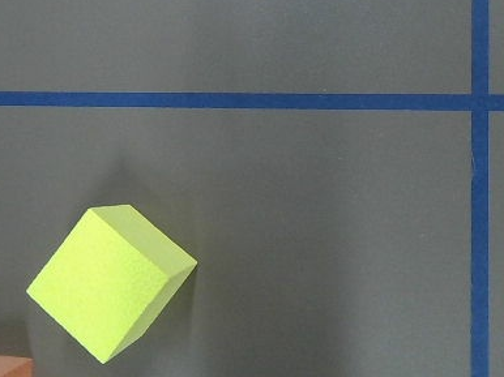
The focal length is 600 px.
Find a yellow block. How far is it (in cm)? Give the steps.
Pixel: (116, 270)
Edges: (65, 329), (154, 225)
Span in the image = √((154 − 65)² + (329 − 225)²) = 137 px
Real span ≈ 8.1 cm
Distance from the camera = focal length × real span ÷ span in the image = 600 × 8.1 ÷ 137 = 35.5 cm
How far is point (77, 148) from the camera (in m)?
0.41
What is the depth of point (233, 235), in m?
0.38
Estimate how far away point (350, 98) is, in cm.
37.9
